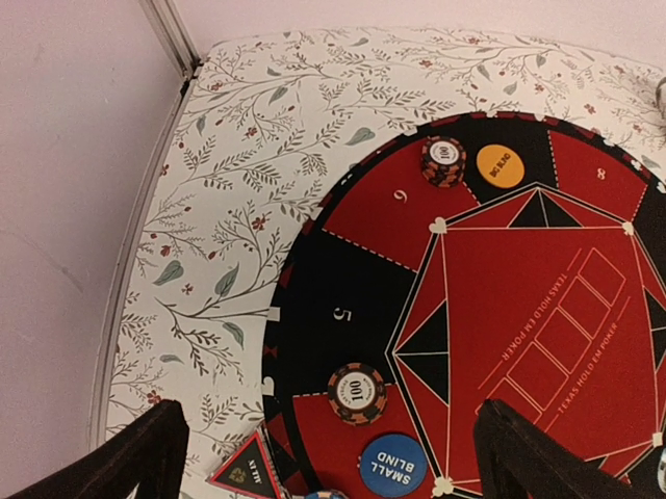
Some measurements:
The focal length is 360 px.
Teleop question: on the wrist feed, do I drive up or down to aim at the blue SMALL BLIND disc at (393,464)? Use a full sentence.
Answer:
Pointing the TCP at the blue SMALL BLIND disc at (393,464) means moving it in the image down.
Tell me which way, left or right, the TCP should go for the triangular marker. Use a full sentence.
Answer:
Horizontally, the triangular marker is offset from the gripper to the left.
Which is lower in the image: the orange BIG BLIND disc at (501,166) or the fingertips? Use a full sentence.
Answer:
The fingertips are lower in the image.
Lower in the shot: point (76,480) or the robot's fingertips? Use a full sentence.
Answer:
Point (76,480) is lower in the shot.
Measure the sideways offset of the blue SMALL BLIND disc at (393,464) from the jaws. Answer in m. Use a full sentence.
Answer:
The TCP must translate sideways to align with the blue SMALL BLIND disc at (393,464), by 0.045 m to the right.
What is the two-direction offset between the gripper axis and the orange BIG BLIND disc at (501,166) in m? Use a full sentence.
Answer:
Before approaching the orange BIG BLIND disc at (501,166), the arm must first move 0.160 m to the right and 0.023 m up.
